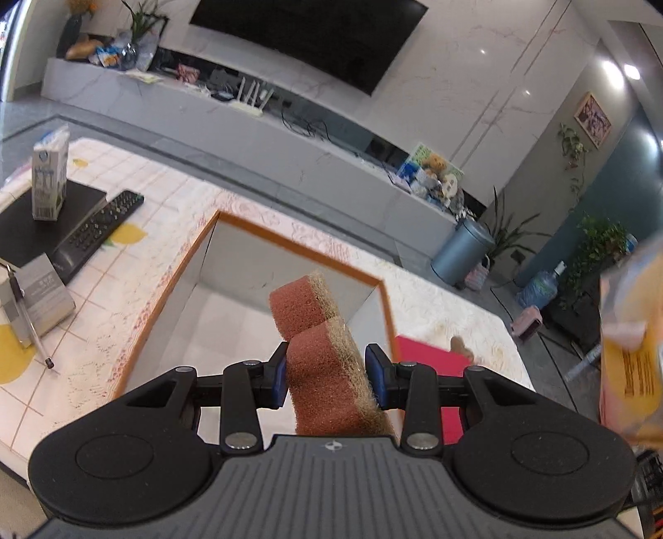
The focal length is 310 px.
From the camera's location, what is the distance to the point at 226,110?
142.0 cm

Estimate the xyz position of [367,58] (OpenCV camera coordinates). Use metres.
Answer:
(0.191, -1.207, 1.390)

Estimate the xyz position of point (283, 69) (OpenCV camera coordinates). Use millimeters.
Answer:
(-291, -1218, 1504)

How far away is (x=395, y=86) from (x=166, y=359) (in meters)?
1.86

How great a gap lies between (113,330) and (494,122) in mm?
2203

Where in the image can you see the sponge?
[321,332]

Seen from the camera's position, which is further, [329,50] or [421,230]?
[421,230]

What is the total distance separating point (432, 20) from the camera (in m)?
1.28

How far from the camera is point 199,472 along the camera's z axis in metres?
0.05

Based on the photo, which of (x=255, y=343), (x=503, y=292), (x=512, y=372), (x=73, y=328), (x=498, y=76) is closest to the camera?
(x=73, y=328)

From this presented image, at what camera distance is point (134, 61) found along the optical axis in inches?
49.38

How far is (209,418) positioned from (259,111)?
1.71 m

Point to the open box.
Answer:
(265, 299)

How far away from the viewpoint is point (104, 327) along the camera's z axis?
257 mm

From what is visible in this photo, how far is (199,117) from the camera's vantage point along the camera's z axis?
4.675ft

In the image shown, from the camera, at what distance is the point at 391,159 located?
6.174 feet

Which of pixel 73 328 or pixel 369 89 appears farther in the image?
pixel 369 89

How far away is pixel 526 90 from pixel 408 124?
917 millimetres

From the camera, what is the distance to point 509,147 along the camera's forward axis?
177.0 cm
